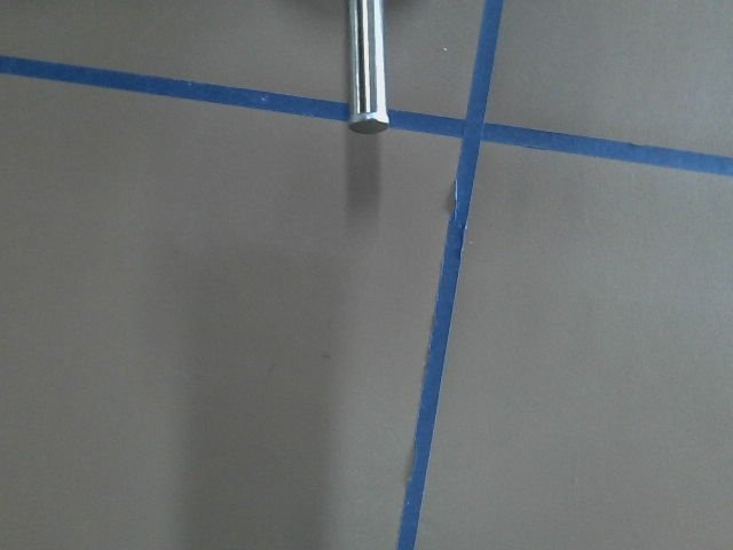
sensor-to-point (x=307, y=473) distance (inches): 12.1
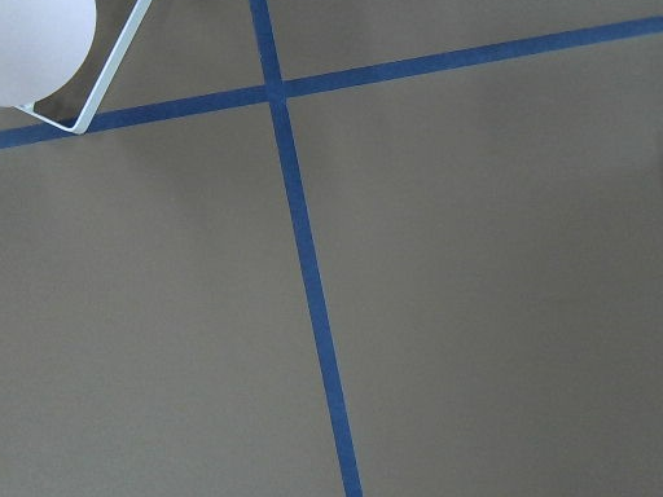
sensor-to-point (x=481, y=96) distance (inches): 13.7
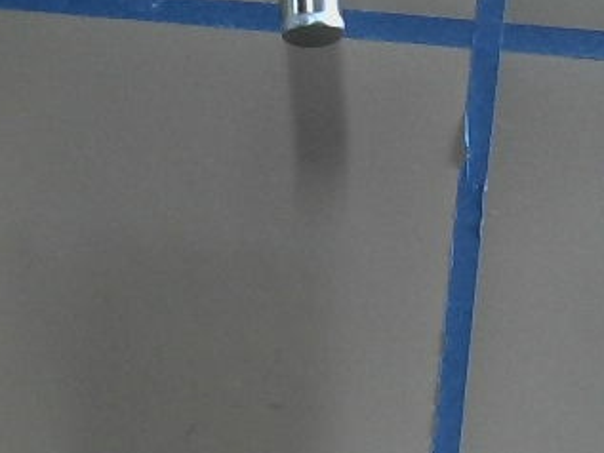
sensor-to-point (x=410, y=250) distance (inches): 12.2
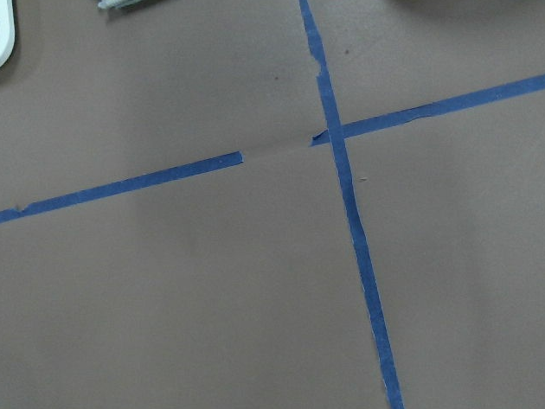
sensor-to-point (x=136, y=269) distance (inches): 12.3
